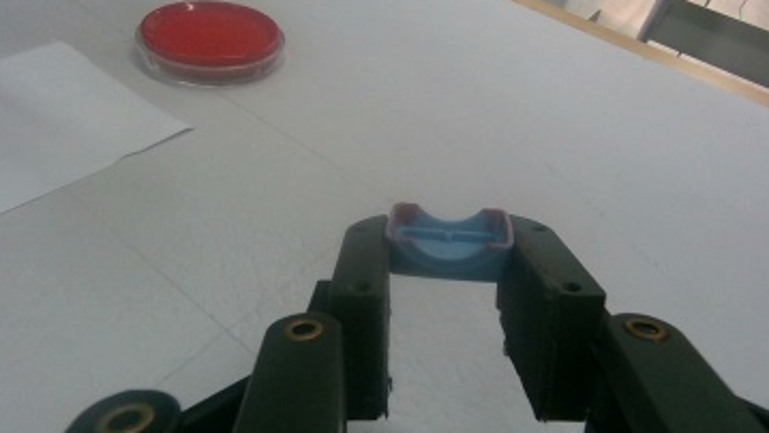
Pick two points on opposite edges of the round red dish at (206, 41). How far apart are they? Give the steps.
Actual size: about 7.5 cm
Opposite edges: (138, 41), (281, 41)
Size in the image = 281 - 138 = 143 px
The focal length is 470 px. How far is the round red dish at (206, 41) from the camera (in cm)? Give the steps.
Depth = focal length * actual size / size in the image = 470 * 7.5 / 143 = 24.7 cm
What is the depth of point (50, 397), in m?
0.131
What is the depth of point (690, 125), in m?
0.315
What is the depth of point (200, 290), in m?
0.164
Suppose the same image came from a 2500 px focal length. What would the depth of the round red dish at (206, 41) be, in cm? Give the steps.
Depth = focal length * actual size / size in the image = 2500 * 7.5 / 143 = 131.1 cm
